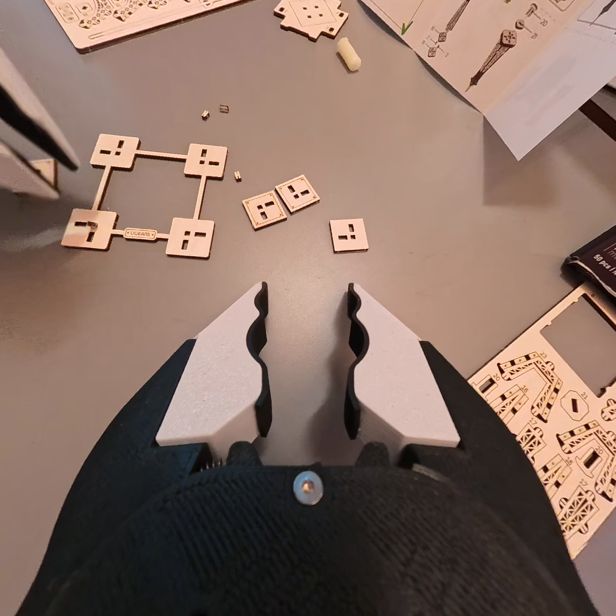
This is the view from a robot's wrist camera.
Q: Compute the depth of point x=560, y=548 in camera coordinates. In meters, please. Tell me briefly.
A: Roughly 0.046 m from the viewpoint.
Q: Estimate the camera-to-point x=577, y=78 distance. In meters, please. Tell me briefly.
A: Depth: 0.145 m.
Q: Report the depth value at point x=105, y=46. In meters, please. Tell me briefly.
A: It's 0.199 m away.
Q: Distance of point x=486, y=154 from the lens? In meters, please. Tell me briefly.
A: Estimated at 0.199 m.
